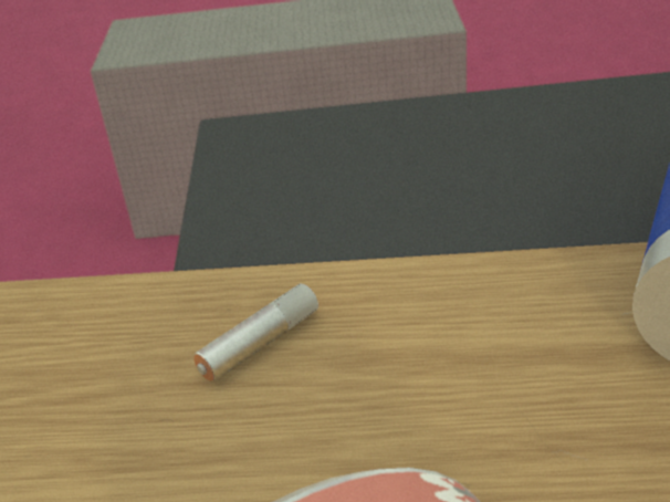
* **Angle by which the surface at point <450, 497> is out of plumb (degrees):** 49
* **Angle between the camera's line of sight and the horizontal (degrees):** 35
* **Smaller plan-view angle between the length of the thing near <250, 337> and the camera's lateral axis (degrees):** 45
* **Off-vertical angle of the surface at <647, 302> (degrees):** 0
